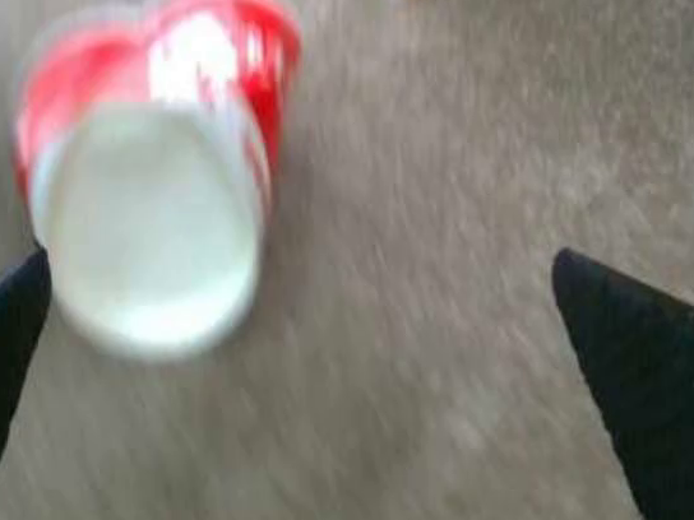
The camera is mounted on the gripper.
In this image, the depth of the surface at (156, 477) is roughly 23.2 centimetres.
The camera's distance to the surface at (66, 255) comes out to 22.9 centimetres.
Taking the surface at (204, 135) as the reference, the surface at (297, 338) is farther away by 4.5 centimetres.
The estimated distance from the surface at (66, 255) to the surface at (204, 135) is 6.7 centimetres.
